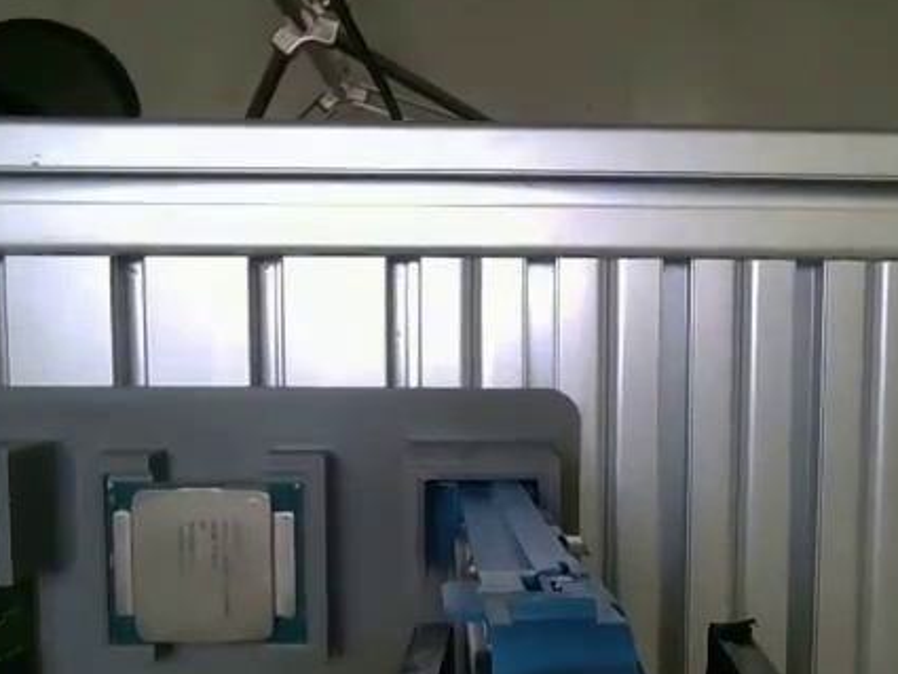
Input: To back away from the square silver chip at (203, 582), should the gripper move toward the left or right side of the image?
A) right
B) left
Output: A) right
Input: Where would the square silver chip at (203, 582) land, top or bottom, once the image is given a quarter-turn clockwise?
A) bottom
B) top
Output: B) top
